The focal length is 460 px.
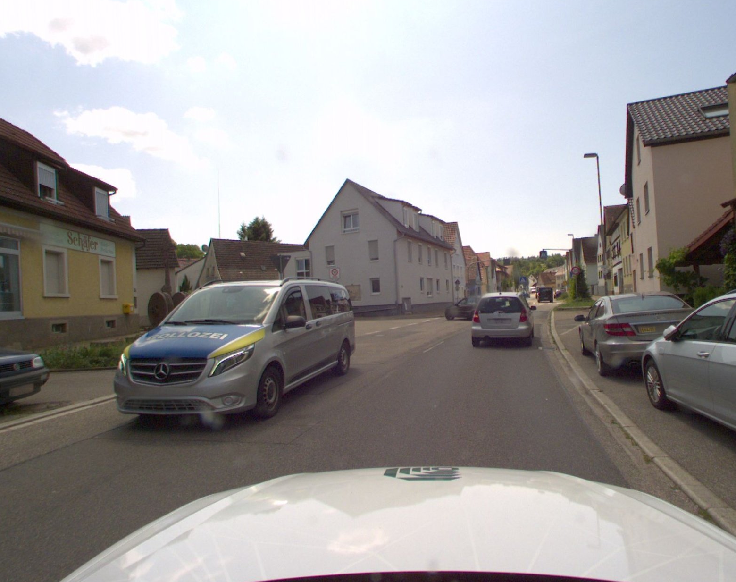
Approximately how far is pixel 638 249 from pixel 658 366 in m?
21.9

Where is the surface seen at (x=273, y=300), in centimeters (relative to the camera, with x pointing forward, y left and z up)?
(950, 186, -21)

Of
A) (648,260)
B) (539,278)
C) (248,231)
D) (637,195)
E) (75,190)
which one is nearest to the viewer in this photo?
(648,260)

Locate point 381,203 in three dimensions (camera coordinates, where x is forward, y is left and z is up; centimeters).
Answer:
(3909, -133, 736)

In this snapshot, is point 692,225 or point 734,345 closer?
point 734,345

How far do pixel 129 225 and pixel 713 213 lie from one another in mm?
26016

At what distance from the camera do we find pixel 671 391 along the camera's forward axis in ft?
18.7

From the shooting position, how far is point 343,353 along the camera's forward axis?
9128mm

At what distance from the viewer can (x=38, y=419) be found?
6.58 m

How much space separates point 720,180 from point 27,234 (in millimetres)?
24437

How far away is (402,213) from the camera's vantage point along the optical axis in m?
38.2

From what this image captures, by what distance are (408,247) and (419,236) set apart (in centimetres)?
238

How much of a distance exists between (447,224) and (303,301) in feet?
159

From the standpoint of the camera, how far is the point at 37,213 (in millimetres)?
16957

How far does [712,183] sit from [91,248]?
2484cm

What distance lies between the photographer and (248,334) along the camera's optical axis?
6.43 m

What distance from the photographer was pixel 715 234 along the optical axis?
13138 millimetres

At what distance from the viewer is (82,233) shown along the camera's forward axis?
19.9 m

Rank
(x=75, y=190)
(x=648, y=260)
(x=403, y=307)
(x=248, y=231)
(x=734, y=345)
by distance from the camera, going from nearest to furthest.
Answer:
(x=734, y=345) < (x=648, y=260) < (x=75, y=190) < (x=403, y=307) < (x=248, y=231)

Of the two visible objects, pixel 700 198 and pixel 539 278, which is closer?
pixel 700 198

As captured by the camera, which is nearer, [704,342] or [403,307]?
[704,342]

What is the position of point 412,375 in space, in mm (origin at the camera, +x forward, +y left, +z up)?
(8748, -896, -1615)

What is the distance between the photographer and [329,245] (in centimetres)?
3975
